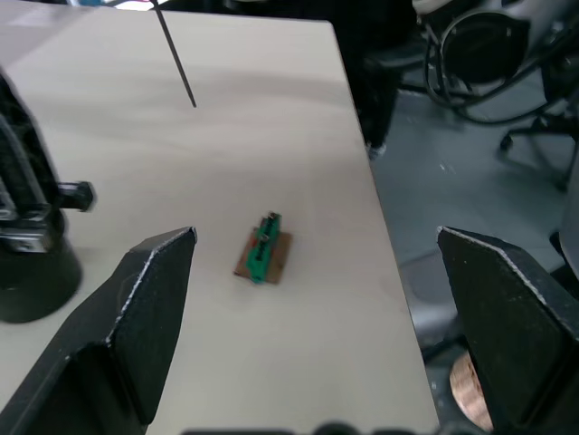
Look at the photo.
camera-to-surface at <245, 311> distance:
19.4 cm
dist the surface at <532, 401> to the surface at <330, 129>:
30.5 cm
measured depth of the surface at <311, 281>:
21.0 cm
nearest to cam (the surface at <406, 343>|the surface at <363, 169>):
the surface at <406, 343>
